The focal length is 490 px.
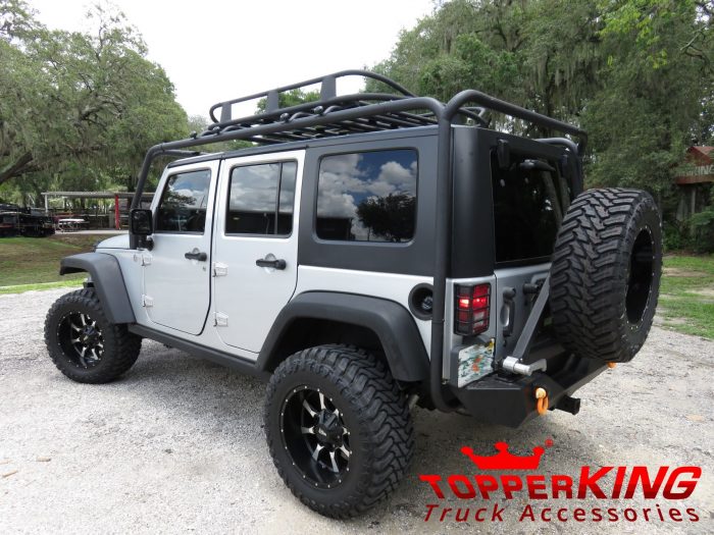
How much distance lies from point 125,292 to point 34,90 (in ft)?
45.0

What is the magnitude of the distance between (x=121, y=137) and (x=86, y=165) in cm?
320

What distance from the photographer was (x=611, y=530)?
2.42 m

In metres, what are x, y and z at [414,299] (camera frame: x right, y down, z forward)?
(0.27, 0.15, 2.35)

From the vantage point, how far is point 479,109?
11.0ft

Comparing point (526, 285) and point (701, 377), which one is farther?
point (701, 377)

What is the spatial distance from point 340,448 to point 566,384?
124 cm

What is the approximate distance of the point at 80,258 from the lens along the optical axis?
4.32 metres

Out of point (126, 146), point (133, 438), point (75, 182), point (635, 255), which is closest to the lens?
point (635, 255)

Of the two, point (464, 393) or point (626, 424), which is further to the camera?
point (626, 424)

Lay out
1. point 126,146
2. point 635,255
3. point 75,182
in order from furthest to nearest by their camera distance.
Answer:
point 75,182 → point 126,146 → point 635,255

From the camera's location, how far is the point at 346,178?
8.80 ft

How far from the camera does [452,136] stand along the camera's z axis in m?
2.27

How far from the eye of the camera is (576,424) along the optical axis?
3582 millimetres

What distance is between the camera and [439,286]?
7.22 feet

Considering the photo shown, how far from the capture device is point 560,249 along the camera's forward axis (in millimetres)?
2334

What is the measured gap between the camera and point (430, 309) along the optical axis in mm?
2289

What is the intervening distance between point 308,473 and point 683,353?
4.77 meters

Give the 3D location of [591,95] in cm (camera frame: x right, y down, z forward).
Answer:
(840, -618, 1769)

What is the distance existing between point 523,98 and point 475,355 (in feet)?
54.4

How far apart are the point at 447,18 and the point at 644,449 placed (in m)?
18.3

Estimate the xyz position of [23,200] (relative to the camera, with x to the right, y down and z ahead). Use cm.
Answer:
(-3164, -640, 4684)
